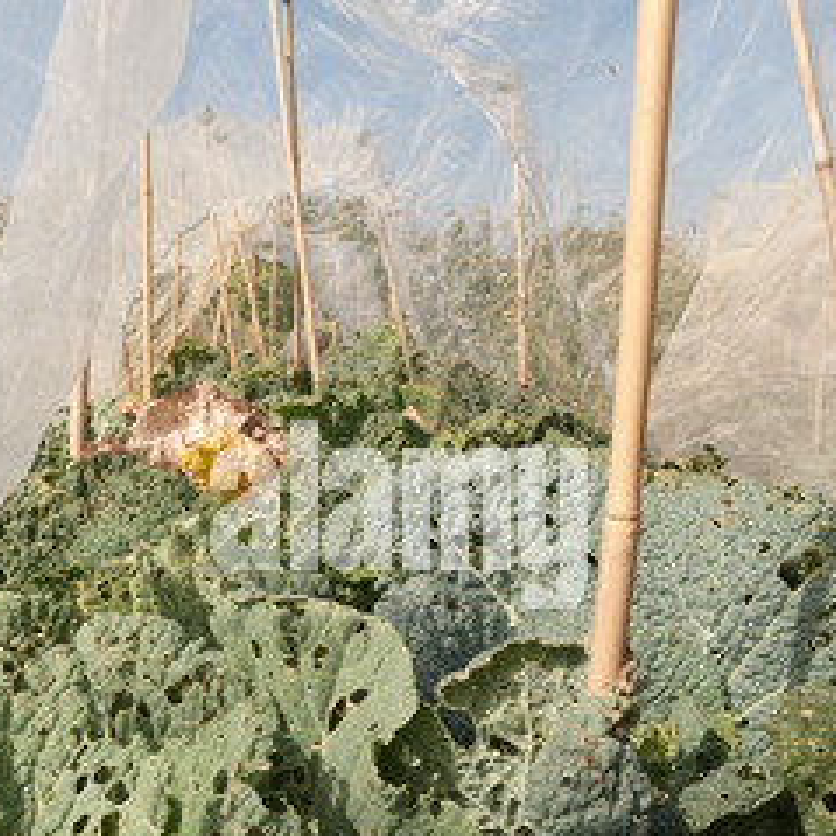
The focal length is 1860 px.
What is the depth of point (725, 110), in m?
2.507
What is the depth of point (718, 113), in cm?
251.4
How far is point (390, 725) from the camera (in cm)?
133.1
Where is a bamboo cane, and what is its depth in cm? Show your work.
Position in the image: (148, 281)
Edge pixels: (148, 134), (148, 400)
Apparent span = 400 - 134 = 266 px
Physical span ≈ 45.0 cm
Depth = focal length × physical span / apparent span = 1860 × 45.0 / 266 = 314.7 cm
